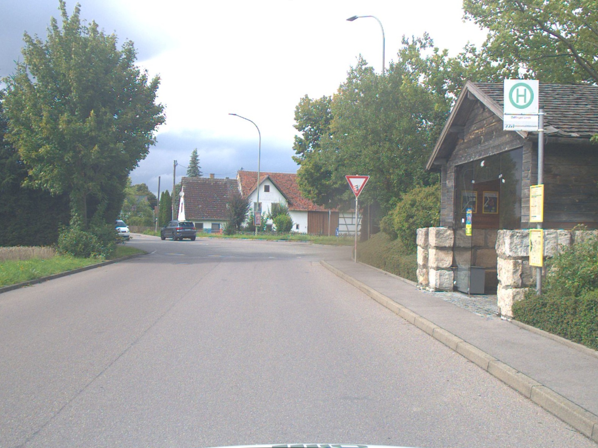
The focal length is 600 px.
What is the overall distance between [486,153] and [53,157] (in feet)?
55.3

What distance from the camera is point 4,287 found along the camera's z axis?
13419mm

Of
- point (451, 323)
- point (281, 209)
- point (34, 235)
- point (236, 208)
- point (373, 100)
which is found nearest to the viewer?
point (451, 323)

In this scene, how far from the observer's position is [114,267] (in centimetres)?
2090

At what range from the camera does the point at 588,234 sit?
8656 millimetres

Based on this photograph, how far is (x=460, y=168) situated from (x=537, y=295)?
225 inches

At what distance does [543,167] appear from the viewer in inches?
353

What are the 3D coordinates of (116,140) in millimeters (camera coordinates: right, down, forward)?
(-7198, -3135, 23697)

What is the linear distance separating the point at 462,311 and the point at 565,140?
116 inches

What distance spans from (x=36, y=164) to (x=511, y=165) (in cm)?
1719

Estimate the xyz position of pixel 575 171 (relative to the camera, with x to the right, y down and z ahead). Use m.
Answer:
(4.11, -0.74, 9.06)

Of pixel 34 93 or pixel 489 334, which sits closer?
pixel 489 334

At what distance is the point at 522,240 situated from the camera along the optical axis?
8697 mm

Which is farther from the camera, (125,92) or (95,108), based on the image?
(125,92)

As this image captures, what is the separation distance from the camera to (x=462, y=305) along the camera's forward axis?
10.5 m

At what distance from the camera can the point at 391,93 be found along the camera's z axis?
865 inches

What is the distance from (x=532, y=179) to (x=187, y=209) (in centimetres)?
6764

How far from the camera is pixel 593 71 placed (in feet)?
54.1

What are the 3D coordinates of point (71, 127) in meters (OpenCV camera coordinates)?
(-8.46, -3.41, 22.29)

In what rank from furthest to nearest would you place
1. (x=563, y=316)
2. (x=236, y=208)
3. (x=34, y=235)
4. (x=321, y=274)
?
(x=236, y=208) > (x=34, y=235) > (x=321, y=274) > (x=563, y=316)

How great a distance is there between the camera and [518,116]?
316 inches

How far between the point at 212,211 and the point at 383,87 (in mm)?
55318

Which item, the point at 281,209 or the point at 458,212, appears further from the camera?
the point at 281,209
